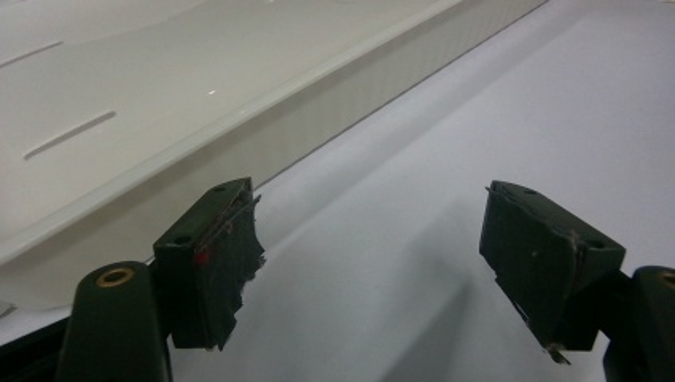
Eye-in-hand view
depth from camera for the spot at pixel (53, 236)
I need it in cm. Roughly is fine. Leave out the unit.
8
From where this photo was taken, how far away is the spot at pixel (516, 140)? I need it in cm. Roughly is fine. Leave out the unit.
14
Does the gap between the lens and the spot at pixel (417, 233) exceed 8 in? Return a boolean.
False
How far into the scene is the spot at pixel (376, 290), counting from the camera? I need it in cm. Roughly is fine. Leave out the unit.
11
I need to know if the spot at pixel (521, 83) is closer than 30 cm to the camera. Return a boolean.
True
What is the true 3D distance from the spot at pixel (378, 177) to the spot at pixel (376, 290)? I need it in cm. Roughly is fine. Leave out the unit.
4
